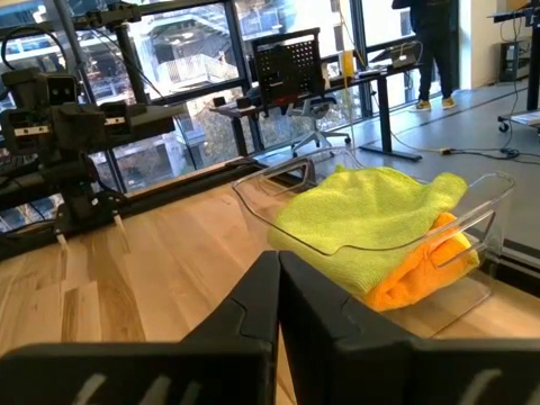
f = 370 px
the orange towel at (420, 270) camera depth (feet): 1
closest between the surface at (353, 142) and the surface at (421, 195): surface at (421, 195)
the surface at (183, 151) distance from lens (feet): 12
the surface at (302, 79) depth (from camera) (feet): 9
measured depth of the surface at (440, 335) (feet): 1
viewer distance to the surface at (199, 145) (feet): 12
